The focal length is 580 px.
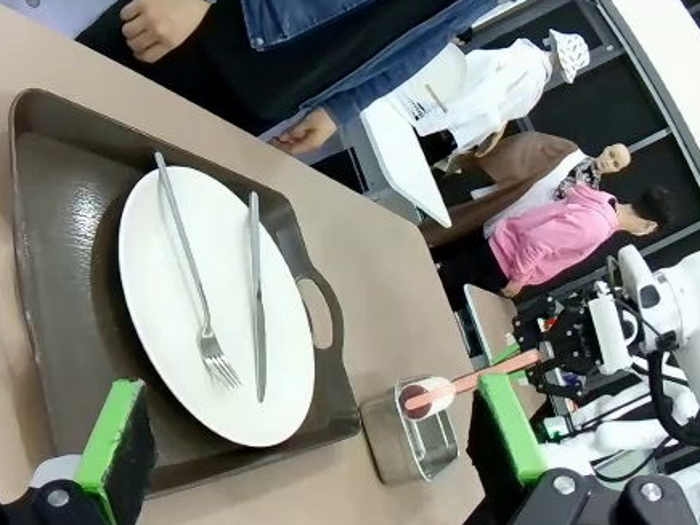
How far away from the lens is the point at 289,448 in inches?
19.24

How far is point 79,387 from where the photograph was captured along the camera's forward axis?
0.33 m

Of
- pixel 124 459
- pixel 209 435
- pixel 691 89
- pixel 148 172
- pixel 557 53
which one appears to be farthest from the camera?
pixel 691 89

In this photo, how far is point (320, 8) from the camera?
2.118 feet

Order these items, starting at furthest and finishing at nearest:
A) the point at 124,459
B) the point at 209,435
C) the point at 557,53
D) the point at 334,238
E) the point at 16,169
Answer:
the point at 557,53, the point at 334,238, the point at 209,435, the point at 16,169, the point at 124,459

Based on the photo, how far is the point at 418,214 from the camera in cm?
159.8

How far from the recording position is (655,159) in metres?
4.02

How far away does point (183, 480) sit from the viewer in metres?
0.36

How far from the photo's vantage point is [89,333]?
358 millimetres

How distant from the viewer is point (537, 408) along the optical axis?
8.684 feet

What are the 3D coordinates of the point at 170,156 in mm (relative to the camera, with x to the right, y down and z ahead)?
(-158, -93, 493)

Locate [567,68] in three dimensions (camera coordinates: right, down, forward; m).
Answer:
(1.063, -0.917, 2.578)

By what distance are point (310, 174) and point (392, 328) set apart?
0.880 feet

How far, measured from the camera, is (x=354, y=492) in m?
0.59

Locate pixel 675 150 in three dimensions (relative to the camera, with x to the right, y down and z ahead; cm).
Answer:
(250.1, -81.8, 393.8)

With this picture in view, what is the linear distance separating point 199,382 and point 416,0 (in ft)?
1.66

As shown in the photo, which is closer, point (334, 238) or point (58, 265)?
point (58, 265)

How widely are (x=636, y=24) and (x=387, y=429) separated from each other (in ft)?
14.30

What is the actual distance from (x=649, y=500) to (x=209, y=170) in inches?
20.07

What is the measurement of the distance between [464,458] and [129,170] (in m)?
0.77

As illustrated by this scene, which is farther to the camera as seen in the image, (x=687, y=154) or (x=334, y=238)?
(x=687, y=154)

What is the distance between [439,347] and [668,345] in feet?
1.78

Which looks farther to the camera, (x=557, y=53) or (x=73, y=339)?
(x=557, y=53)
